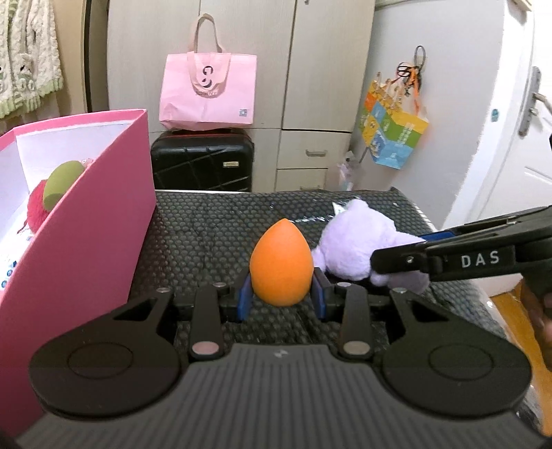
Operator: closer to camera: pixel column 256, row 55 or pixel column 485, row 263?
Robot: pixel column 485, row 263
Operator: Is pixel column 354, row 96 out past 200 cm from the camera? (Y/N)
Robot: N
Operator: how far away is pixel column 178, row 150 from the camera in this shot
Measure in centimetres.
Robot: approx. 75.7 cm
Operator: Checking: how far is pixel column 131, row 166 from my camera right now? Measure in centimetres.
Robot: approx. 19.2 cm
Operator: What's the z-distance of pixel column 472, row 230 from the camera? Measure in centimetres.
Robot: approx. 15.7 cm
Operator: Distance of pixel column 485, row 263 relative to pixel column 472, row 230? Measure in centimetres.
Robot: approx. 9.2 cm
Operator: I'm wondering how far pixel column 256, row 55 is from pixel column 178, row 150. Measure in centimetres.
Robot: approx. 41.6 cm
